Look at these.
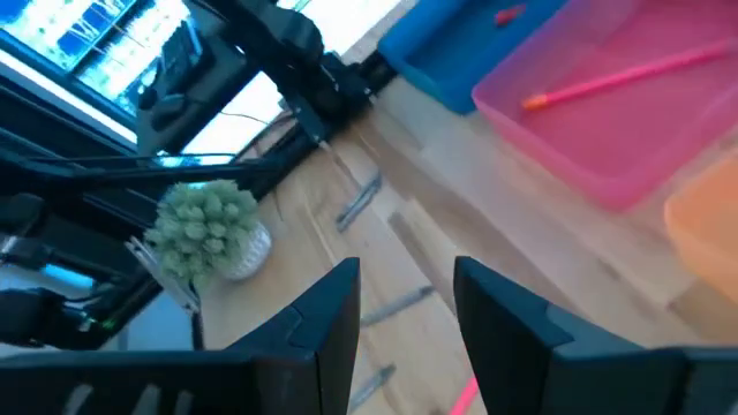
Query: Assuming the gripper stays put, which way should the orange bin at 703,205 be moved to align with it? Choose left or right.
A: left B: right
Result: A
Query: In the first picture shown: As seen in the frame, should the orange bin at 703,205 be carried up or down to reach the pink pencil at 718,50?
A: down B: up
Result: B
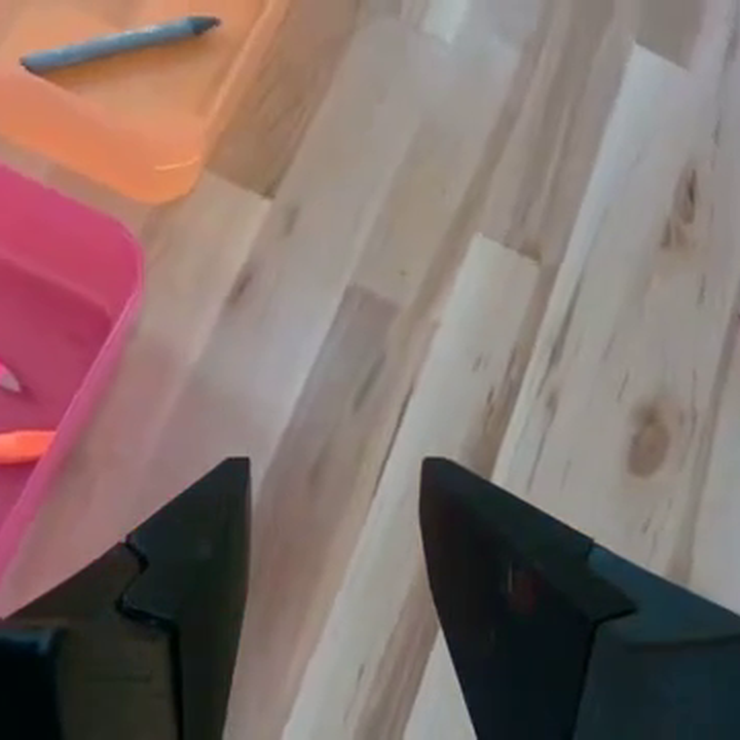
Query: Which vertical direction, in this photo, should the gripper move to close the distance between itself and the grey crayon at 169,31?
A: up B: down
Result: A
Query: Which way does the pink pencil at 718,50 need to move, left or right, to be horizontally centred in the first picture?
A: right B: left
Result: B
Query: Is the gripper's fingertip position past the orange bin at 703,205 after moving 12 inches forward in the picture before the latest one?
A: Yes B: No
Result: A
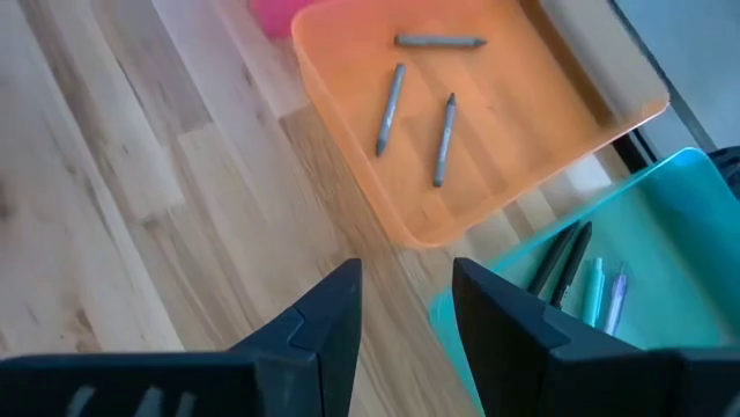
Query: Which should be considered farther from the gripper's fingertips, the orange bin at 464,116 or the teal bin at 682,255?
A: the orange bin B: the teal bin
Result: B
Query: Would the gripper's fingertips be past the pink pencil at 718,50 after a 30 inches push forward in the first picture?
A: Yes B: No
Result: A
